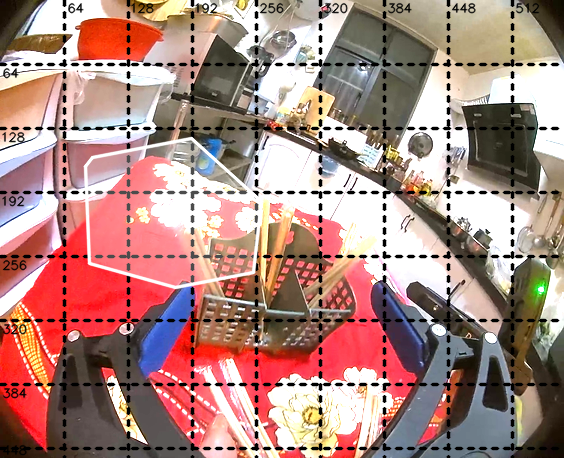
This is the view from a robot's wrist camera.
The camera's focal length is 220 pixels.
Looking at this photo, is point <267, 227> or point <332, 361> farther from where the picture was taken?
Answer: point <332, 361>
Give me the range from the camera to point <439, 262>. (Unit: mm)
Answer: 885
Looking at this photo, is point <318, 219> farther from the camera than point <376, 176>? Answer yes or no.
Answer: No.
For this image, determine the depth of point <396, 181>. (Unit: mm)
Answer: 1935
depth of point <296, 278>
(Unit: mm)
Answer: 258
